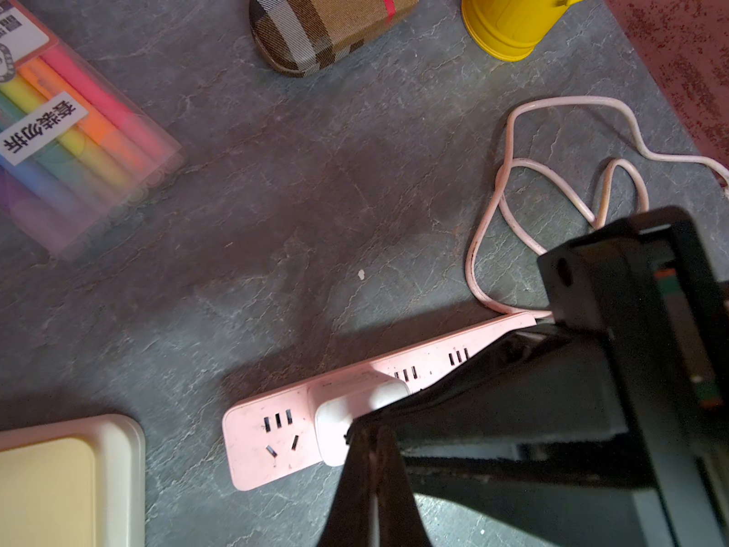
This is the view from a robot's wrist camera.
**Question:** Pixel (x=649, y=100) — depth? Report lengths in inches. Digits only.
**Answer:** 14.3

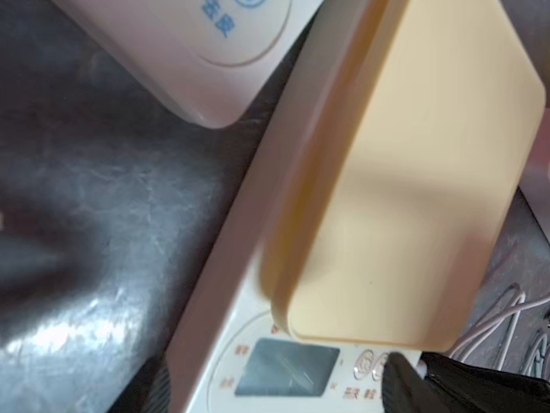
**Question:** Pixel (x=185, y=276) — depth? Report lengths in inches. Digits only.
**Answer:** 5.0

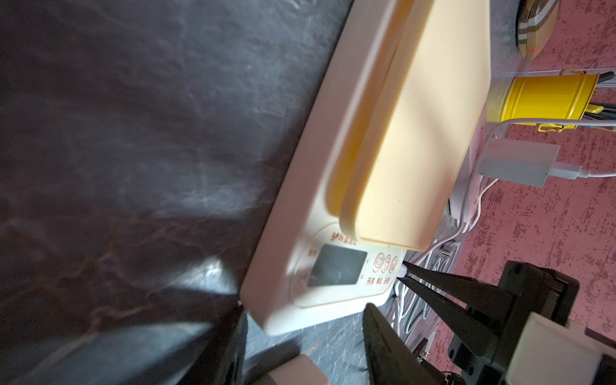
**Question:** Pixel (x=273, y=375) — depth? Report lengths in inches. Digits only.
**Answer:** 4.7

